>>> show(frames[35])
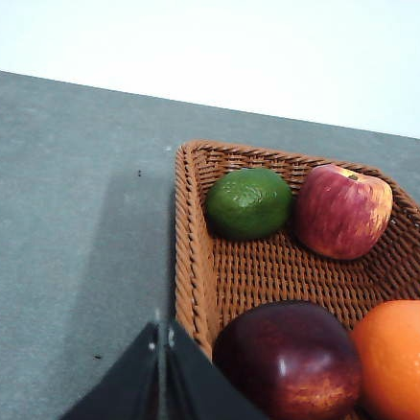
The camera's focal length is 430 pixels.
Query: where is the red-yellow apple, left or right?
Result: Right
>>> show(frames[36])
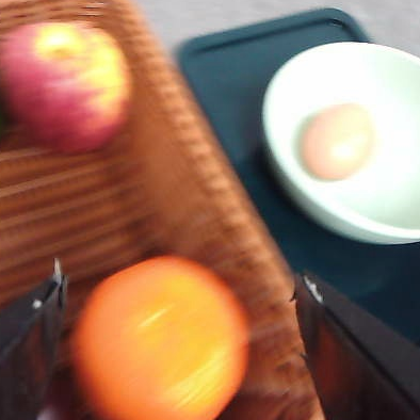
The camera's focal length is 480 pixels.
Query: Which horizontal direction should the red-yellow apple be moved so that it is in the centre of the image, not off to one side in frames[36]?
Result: Right
